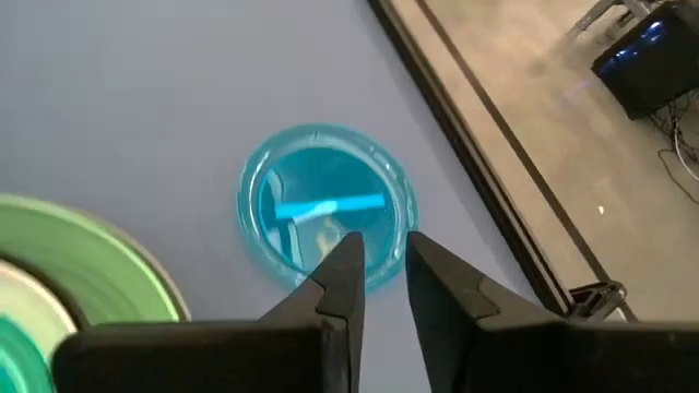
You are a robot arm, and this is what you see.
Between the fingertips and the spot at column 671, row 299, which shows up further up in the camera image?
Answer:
The fingertips are further up in the camera image.
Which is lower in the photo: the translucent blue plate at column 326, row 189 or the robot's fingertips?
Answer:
In the photo, the robot's fingertips appear lower than the translucent blue plate at column 326, row 189.
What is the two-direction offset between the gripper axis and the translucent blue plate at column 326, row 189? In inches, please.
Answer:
The gripper should go 1.3 inches left and 2.1 inches down.
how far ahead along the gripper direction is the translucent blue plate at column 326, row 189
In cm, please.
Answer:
Around 21.0 centimeters forward.
